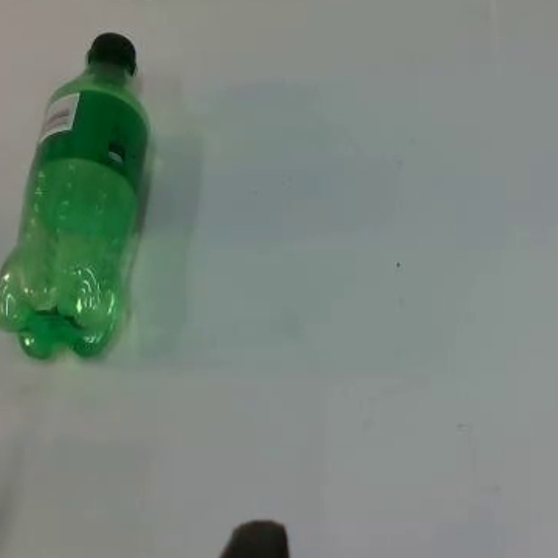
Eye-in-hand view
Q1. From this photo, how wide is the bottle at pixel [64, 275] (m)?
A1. 0.059

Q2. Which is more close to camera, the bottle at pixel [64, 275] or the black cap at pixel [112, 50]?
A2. bottle

